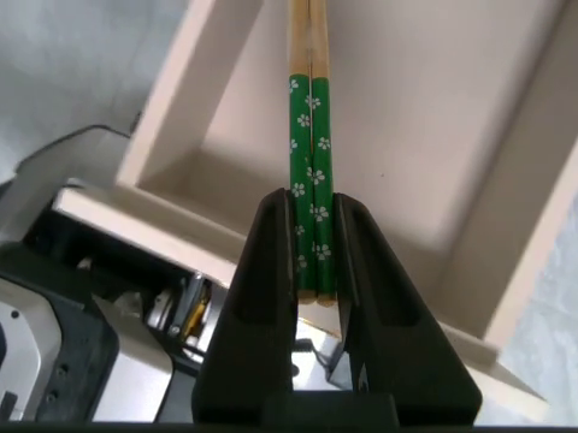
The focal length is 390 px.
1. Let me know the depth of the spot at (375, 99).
Approx. 46.4 centimeters
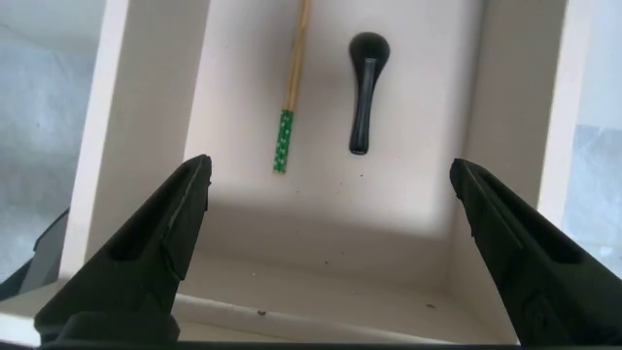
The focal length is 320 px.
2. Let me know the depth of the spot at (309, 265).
Approx. 35.7 centimeters
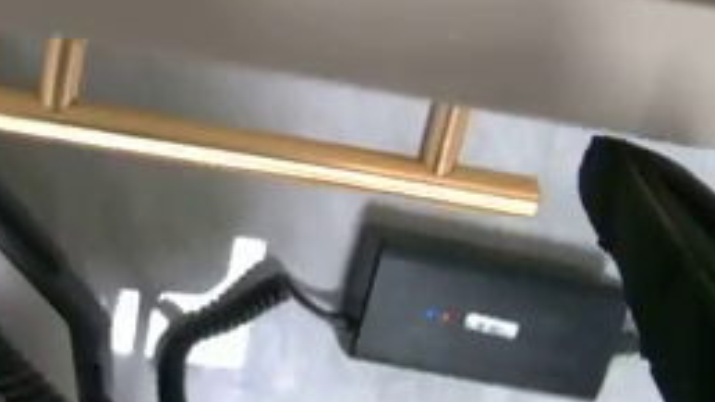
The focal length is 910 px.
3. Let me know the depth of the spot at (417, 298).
Approx. 68.7 centimeters
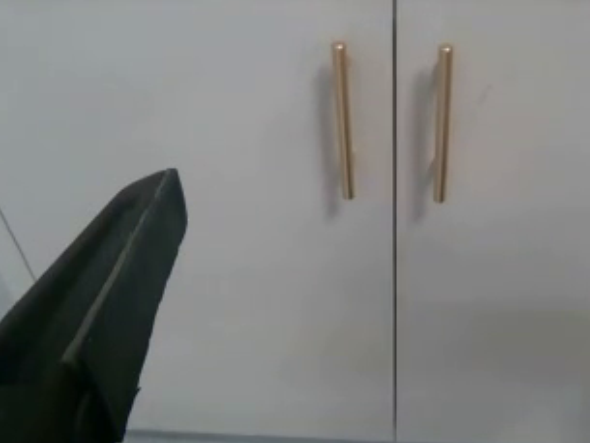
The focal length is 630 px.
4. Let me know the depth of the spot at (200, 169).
Approx. 62.6 centimeters
